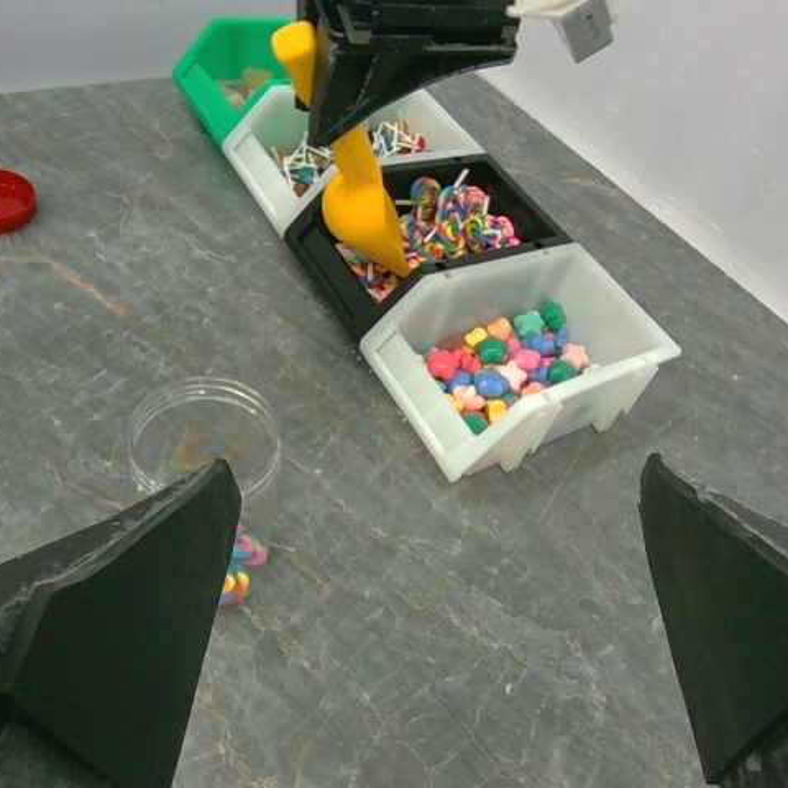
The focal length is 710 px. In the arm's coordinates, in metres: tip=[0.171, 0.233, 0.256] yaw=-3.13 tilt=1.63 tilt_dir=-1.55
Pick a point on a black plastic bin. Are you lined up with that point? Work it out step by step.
Black plastic bin: at (330, 283)
Going straight down, the gripper lands at: (309, 783)
Offset right in the picture ≈ -0.028 m, ignoring height (the point only appears right of the landing spot because of the viewpoint)
Offset up in the picture ≈ 0.314 m
Picture right, in the arm's axes = (cos(yaw), sin(yaw)) = (cos(-3.13), sin(-3.13)) = (-1.000, -0.012)
Picture up, in the arm's axes = (-sin(yaw), cos(yaw)) = (0.012, -1.000)
Move = offset right · picture right + offset up · picture up = -0.028 · (-1.000, -0.012) + 0.314 · (0.012, -1.000) = (0.032, -0.314) m
Target = tip + move = (0.171, 0.233) + (0.032, -0.314) = (0.203, -0.081) m
Length of the move = √(0.032² + (-0.314)²) = 0.316 m
Lined up (within 0.02 m)? 0.316 ≥ 0.02, so no
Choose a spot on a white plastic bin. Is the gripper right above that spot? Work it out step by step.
White plastic bin: at (606, 388)
Going straight down, the gripper lands at: (309, 783)
Offset right in the picture ≈ 0.159 m
Offset up in the picture ≈ 0.229 m
Picture right, in the arm's axes = (cos(yaw), sin(yaw)) = (cos(-3.13), sin(-3.13)) = (-1.000, -0.012)
Picture up, in the arm's axes = (-sin(yaw), cos(yaw)) = (0.012, -1.000)
Move = offset right · picture right + offset up · picture up = 0.159 · (-1.000, -0.012) + 0.229 · (0.012, -1.000) = (-0.156, -0.231) m
Target = tip + move = (0.171, 0.233) + (-0.156, -0.231) = (0.015, 0.002) m
Length of the move = √((-0.156)² + (-0.231)²) = 0.279 m
Lined up (within 0.02 m)? 0.279 ≥ 0.02, so no
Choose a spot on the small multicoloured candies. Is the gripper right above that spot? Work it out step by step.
Small multicoloured candies: at (499, 365)
Going straight down, the gripper lands at: (309, 783)
Offset right in the picture ≈ 0.100 m
Offset up in the picture ≈ 0.275 m
Picture right, in the arm's axes = (cos(yaw), sin(yaw)) = (cos(-3.13), sin(-3.13)) = (-1.000, -0.012)
Picture up, in the arm's axes = (-sin(yaw), cos(yaw)) = (0.012, -1.000)
Move = offset right · picture right + offset up · picture up = 0.100 · (-1.000, -0.012) + 0.275 · (0.012, -1.000) = (-0.097, -0.276) m
Target = tip + move = (0.171, 0.233) + (-0.097, -0.276) = (0.074, -0.043) m
Length of the move = √((-0.097)² + (-0.276)²) = 0.293 m
Lined up (within 0.02 m)? 0.293 ≥ 0.02, so no
